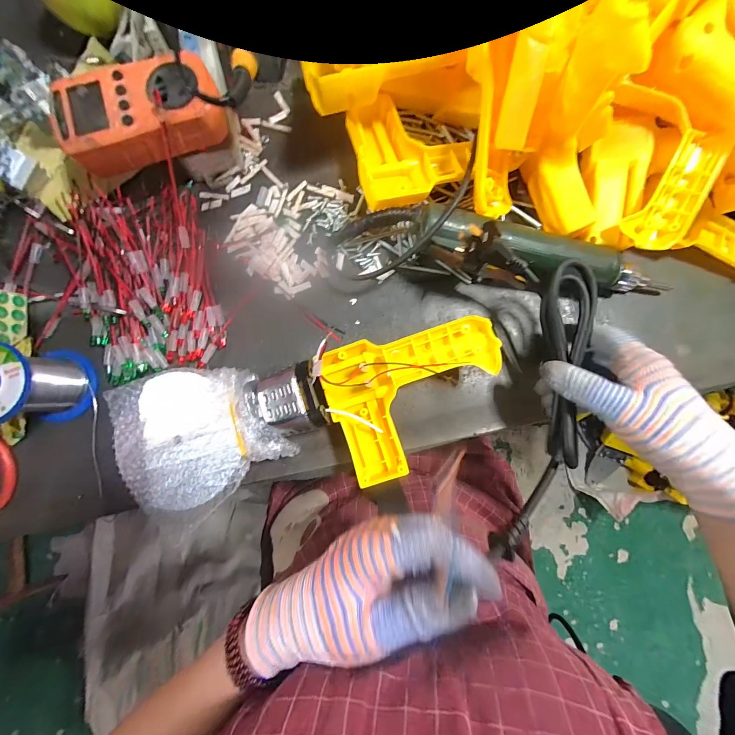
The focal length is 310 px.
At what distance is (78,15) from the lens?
29.5 cm

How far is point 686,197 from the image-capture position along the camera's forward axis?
266mm

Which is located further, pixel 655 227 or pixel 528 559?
pixel 528 559

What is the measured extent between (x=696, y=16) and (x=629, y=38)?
0.457 ft

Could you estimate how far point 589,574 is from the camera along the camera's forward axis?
1.02m

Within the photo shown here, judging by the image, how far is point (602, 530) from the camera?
40.43 inches

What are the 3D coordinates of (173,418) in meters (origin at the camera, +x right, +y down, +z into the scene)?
(-0.167, 0.044, 0.267)

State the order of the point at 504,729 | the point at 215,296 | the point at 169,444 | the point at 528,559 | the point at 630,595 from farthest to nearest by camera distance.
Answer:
the point at 630,595 → the point at 528,559 → the point at 215,296 → the point at 169,444 → the point at 504,729

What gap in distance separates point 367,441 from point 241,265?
0.21 metres

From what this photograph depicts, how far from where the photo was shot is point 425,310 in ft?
1.00

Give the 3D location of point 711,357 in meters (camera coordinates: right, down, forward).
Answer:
(0.336, -0.010, 0.305)

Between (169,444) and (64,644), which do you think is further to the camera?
(64,644)

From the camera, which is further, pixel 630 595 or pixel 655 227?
pixel 630 595

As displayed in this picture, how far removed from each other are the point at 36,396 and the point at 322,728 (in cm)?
30.3

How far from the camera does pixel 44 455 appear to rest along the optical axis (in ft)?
0.96

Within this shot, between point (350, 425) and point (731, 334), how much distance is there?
15.20 inches

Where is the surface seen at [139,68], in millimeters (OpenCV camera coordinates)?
(-189, -248, 258)

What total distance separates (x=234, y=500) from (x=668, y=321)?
3.653 feet

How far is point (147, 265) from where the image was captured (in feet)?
0.96

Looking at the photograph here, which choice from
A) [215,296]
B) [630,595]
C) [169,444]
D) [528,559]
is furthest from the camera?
[630,595]

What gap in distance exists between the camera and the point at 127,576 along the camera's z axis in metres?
1.00

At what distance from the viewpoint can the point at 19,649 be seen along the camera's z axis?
1.02 meters

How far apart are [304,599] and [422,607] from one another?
0.234ft
